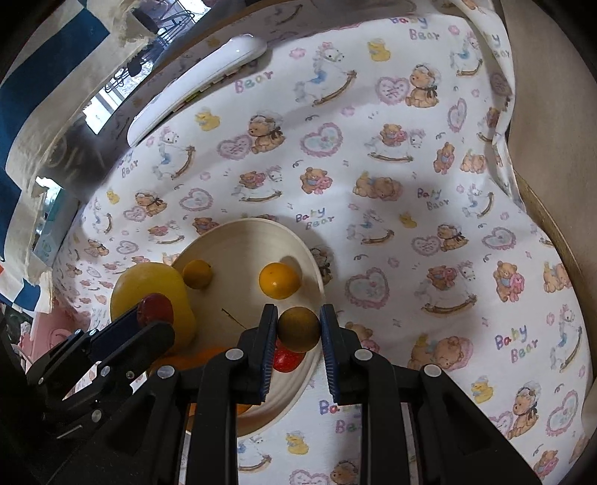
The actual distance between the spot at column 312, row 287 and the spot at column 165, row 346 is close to 100 millimetres.
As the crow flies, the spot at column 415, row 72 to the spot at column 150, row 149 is 216 millimetres.
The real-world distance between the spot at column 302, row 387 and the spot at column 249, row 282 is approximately 108 millimetres.
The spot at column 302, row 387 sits 112 millimetres from the camera.
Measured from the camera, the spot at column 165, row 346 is 107 millimetres away.
